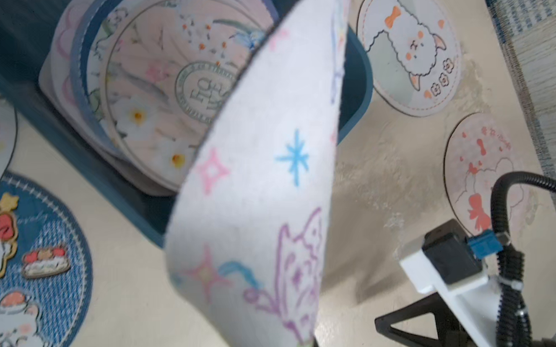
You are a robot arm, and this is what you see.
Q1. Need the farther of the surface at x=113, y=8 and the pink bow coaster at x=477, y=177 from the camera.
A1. That's the pink bow coaster at x=477, y=177.

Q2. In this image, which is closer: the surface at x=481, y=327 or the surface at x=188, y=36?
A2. The surface at x=481, y=327 sits closer.

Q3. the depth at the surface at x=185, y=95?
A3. Its depth is about 24.7 cm.

